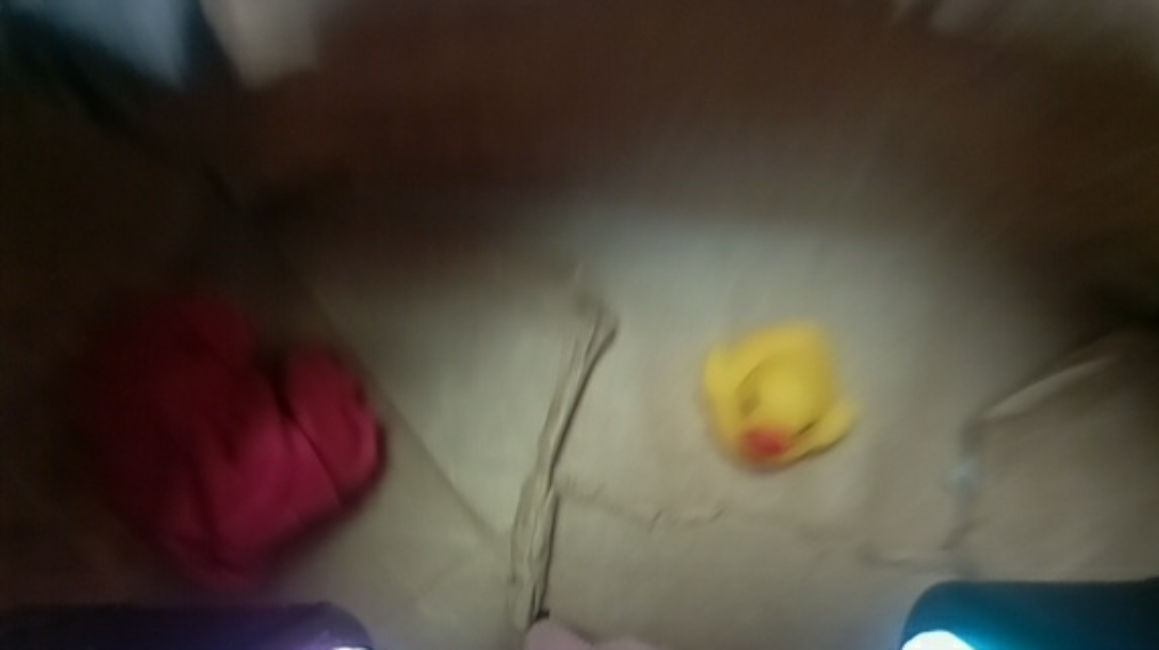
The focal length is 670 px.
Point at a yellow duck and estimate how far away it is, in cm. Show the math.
Pixel: (776, 396)
Opposite edges: (709, 421), (837, 372)
Span in the image = √((837 - 709)² + (421 - 372)²) = 137 px
Physical span ≈ 3.2 cm
Depth = focal length × physical span / span in the image = 670 × 3.2 / 137 = 15.6 cm
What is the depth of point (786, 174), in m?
0.157
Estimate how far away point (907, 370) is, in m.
0.164
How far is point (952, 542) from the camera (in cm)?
16.0
